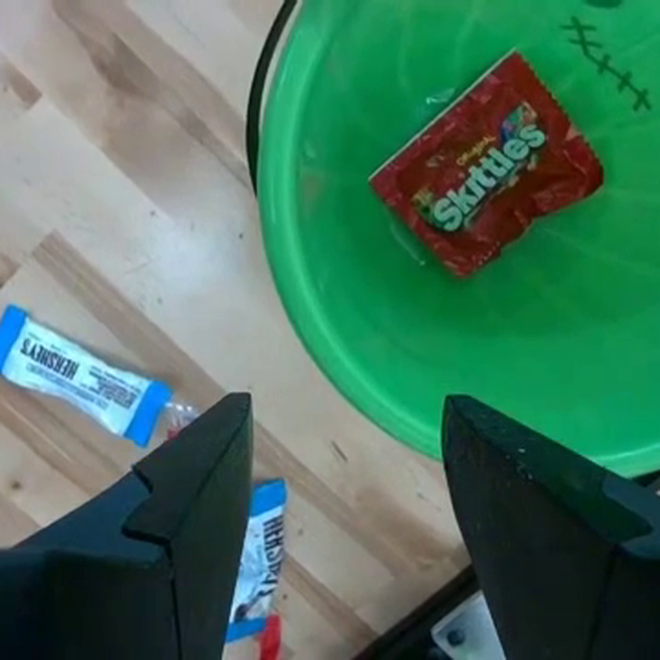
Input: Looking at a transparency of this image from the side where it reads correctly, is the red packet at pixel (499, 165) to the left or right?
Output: right
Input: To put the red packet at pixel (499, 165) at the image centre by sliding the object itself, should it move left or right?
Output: left
